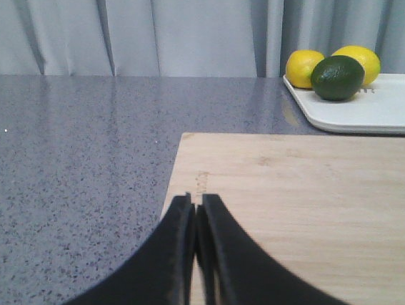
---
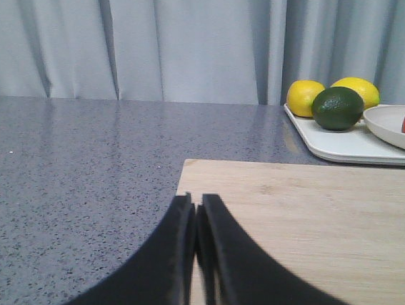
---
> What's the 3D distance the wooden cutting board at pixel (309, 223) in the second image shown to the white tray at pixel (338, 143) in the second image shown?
9.5 inches
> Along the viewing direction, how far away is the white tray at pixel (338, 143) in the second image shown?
19.1 inches
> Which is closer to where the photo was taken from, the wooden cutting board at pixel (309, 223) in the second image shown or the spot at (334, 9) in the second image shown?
the wooden cutting board at pixel (309, 223) in the second image shown
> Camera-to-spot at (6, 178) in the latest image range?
14.3 inches
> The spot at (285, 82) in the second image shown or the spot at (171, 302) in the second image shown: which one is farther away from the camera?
the spot at (285, 82) in the second image shown
